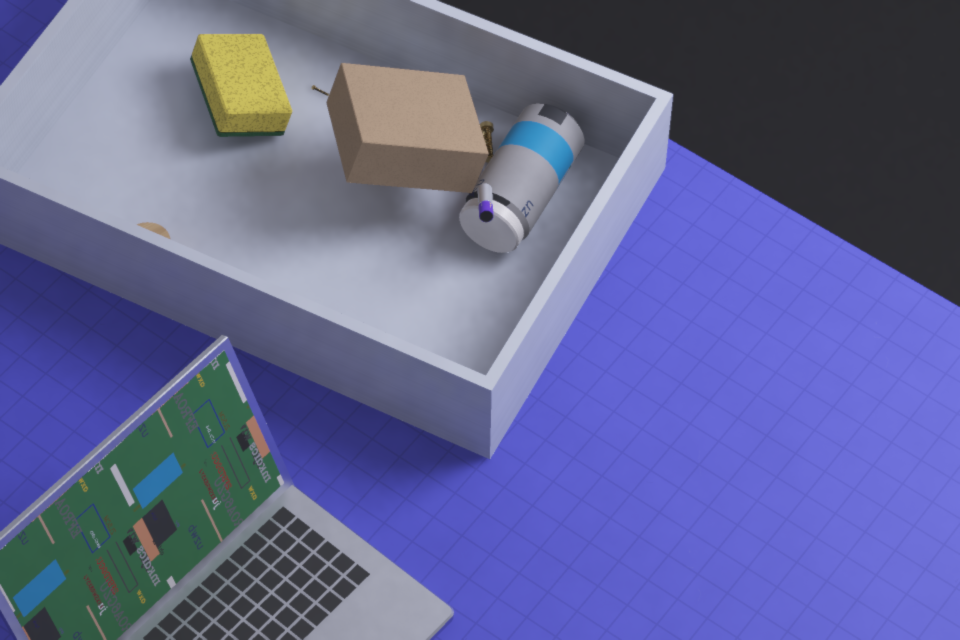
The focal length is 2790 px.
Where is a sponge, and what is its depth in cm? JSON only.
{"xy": [240, 85], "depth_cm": 286.8}
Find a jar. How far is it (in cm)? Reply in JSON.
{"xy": [523, 176], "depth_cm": 278.7}
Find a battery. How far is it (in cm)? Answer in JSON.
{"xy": [485, 202], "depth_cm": 273.8}
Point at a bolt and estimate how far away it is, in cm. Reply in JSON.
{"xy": [487, 136], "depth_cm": 289.1}
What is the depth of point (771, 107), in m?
3.945
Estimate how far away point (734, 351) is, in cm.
275.9
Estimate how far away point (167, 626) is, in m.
2.561
